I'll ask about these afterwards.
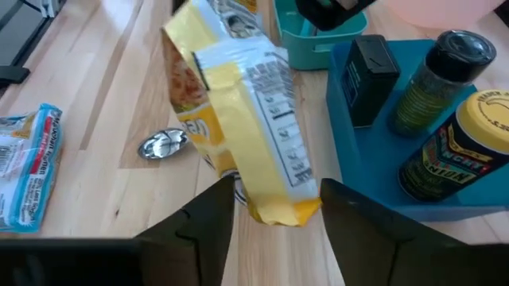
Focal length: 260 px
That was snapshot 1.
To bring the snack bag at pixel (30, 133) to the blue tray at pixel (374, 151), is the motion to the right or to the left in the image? Right
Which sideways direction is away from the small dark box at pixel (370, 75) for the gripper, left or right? Left
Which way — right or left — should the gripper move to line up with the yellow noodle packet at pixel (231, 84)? Left
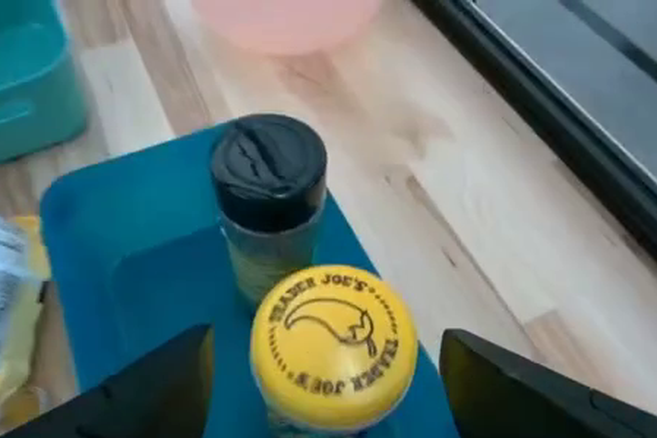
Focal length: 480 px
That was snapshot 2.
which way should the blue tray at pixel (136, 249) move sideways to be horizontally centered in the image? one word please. Right
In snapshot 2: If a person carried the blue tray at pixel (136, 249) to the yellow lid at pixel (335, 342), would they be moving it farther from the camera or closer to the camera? Closer
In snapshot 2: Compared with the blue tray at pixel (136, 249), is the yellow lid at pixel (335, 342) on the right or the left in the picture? Right
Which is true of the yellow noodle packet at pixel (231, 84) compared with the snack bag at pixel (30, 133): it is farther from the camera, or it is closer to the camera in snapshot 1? Closer
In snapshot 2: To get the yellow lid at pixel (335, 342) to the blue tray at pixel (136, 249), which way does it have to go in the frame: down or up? Up
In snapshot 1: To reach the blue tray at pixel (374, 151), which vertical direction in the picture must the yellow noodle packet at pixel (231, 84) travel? Down
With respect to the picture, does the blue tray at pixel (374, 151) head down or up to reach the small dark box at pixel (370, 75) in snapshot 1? Up
